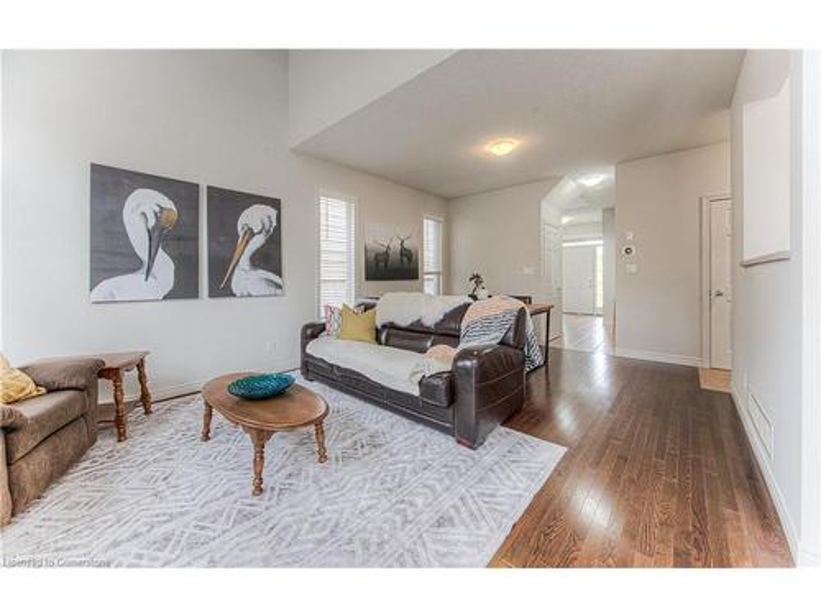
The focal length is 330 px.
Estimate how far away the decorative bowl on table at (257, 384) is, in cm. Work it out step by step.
Opposite edges: (227, 390), (294, 382)
True size ≈ 40.3 cm
Apparent size = √((294 - 227)² + (390 - 382)²) = 67 px
Depth = focal length · true size / apparent size = 330 · 40.3 / 67 = 198.5 cm
